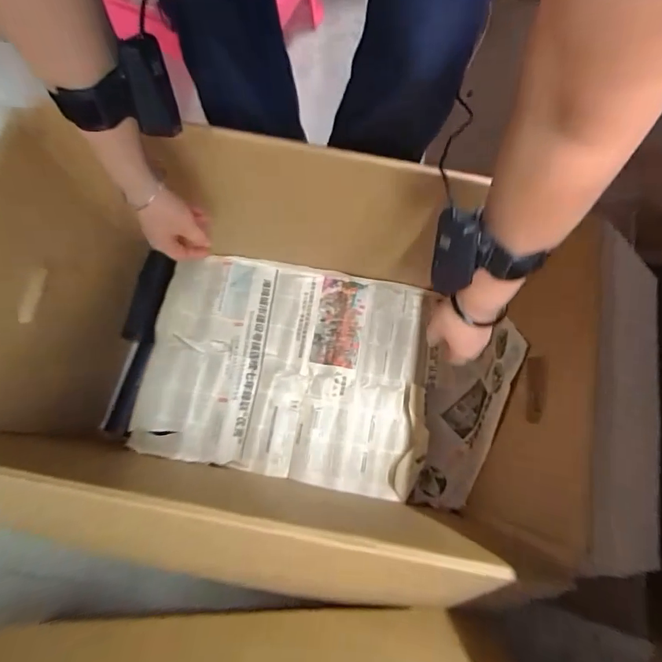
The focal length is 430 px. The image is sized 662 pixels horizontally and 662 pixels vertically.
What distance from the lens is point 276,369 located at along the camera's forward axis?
74.1cm

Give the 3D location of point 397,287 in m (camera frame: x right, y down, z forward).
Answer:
(0.121, -0.080, 0.786)

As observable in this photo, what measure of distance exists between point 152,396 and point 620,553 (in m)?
0.620

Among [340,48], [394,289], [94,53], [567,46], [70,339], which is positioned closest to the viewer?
[567,46]

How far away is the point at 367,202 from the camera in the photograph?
579mm

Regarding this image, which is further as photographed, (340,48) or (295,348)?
(340,48)

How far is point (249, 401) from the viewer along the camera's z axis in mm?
717

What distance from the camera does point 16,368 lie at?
1.879 feet

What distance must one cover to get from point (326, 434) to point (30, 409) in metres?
0.436

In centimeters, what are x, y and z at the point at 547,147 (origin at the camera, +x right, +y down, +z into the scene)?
(13.3, -11.2, 26.4)

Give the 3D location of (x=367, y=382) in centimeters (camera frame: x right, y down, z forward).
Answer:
(6.3, 8.8, 74.2)

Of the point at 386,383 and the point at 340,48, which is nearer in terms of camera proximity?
the point at 386,383

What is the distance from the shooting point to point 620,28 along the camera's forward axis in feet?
0.619

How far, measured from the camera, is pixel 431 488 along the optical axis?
723 mm

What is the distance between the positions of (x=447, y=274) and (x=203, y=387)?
0.466 m

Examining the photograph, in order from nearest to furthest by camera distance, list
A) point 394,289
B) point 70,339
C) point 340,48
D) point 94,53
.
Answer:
1. point 94,53
2. point 70,339
3. point 394,289
4. point 340,48

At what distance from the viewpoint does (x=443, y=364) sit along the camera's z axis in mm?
759

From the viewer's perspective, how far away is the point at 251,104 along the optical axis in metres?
0.562

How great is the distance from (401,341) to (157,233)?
447mm

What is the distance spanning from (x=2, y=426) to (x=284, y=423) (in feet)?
1.281

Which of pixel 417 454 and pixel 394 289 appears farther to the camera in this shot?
pixel 394 289

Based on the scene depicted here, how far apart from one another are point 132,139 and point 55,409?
457mm

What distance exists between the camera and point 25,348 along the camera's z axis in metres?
0.586
